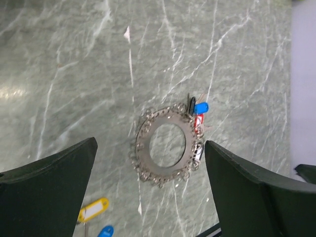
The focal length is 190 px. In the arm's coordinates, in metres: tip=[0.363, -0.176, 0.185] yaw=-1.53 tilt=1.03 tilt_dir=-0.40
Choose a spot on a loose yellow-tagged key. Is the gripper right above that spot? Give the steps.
Loose yellow-tagged key: at (92, 210)
Going straight down, the gripper lands at: (89, 131)
Gap right in the image ≈ 0.008 m
Gap up in the image ≈ -0.121 m
Image right, in the arm's axes = (cos(yaw), sin(yaw)) = (cos(-1.53), sin(-1.53)) = (0.041, -0.999)
Image up, in the arm's axes = (-sin(yaw), cos(yaw)) = (0.999, 0.041)
Move = gap right × image right + gap up × image up = 0.008 × (0.041, -0.999) + (-0.121) × (0.999, 0.041) = (-0.121, -0.013) m
Goal = tip + move = (0.363, -0.176) + (-0.121, -0.013) = (0.242, -0.189) m
Length of the move = √((-0.121)² + (-0.013)²) = 0.122 m
Lined up (within 0.02 m)? 0.122 ≥ 0.02, so no
